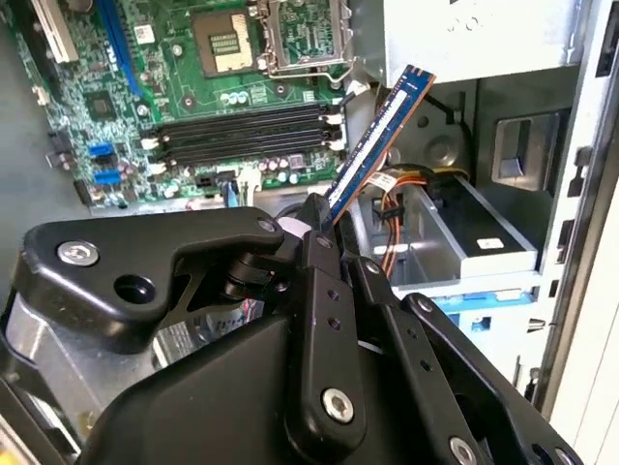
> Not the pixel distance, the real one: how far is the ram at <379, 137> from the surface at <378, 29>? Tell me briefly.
~0.065 m
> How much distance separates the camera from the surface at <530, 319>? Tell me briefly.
Its depth is about 0.221 m.
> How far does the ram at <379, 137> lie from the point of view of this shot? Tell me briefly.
Maybe 0.138 m.
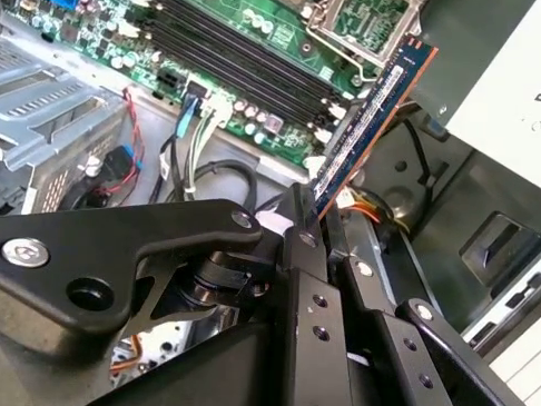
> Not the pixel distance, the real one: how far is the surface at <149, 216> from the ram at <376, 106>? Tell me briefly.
~0.078 m
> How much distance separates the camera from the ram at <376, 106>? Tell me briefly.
Its depth is about 0.135 m.
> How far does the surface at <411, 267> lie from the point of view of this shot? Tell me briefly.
Maybe 0.298 m.
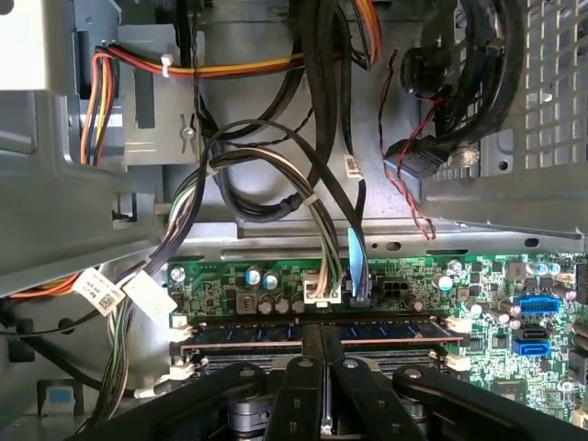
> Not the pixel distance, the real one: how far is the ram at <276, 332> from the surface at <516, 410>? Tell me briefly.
~0.121 m
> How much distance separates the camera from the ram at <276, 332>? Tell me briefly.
Its depth is about 0.188 m.
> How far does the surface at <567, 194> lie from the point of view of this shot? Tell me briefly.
Maybe 0.102 m.
